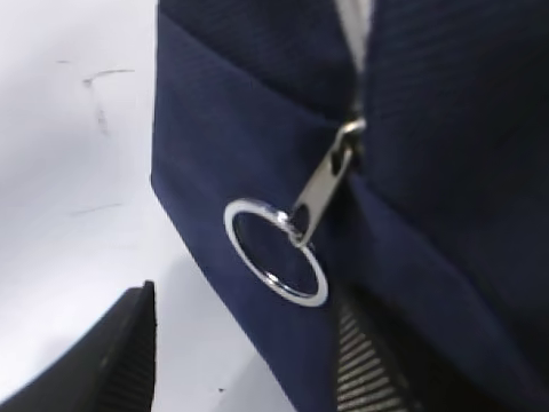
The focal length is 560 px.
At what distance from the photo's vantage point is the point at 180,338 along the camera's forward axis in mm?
171

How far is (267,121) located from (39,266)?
0.110m

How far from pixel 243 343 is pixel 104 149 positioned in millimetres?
86

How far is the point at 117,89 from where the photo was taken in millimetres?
214

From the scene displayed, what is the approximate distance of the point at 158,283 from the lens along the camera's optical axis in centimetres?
17.9

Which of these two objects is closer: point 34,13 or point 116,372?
point 116,372

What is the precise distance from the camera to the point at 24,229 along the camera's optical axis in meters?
0.185

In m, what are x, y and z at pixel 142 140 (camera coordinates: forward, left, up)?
(0.203, 0.048, 0.024)

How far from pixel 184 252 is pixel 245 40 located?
0.322 ft

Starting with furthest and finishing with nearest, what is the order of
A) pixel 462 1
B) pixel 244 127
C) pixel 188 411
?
pixel 188 411
pixel 244 127
pixel 462 1

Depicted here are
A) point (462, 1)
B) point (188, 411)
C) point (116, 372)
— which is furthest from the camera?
point (188, 411)

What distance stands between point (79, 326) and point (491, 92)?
5.64 inches

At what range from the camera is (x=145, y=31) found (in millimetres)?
231

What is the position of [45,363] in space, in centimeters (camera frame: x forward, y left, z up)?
(16.5, 6.8, -4.7)

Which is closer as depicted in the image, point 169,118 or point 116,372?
point 116,372

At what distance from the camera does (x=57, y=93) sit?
0.212 metres

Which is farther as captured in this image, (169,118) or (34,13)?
(34,13)

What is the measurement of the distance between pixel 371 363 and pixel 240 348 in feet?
0.278

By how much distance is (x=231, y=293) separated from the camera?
164 mm

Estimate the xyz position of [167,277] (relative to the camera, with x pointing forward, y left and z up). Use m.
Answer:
(0.180, 0.035, -0.023)

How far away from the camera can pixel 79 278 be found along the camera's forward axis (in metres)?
0.178

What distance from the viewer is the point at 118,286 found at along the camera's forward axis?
0.177 meters

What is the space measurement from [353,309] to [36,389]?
0.180ft
